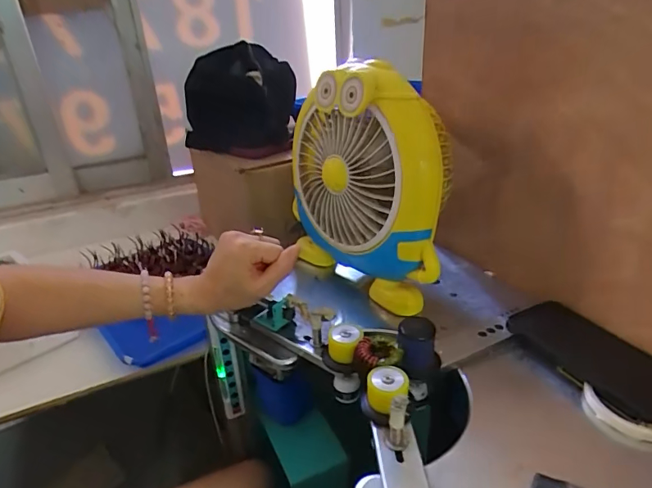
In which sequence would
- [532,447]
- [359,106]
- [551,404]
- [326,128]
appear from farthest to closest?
[326,128] > [359,106] > [551,404] > [532,447]

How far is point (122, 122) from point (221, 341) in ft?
2.23

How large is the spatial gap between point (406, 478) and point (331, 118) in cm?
39.4

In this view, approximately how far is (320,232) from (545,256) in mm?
285

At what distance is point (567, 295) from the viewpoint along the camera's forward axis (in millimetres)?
529

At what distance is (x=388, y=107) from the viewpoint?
1.613 feet

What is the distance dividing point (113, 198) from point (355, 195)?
2.372ft

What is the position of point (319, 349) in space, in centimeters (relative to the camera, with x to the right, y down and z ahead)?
(-0.7, 11.2, 48.7)

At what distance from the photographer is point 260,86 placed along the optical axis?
75.3cm

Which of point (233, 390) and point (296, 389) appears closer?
point (296, 389)

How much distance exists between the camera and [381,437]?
0.39m

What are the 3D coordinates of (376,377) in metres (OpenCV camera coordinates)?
(0.045, 0.118, 0.404)

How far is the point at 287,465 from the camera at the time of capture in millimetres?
601

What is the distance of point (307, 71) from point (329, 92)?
956 mm

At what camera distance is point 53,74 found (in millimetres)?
1001

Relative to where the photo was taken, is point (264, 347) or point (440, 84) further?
point (440, 84)

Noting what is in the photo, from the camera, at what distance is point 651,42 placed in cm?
59.8

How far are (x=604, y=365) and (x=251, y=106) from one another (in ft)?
2.06

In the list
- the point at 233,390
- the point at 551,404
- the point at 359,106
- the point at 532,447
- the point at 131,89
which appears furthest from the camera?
the point at 131,89

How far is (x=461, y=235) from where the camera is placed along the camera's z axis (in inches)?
27.21

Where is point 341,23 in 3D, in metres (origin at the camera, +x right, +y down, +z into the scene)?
(0.035, -0.508, 1.052)

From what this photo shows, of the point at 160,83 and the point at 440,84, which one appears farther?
the point at 160,83

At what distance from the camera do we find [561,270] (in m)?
0.54
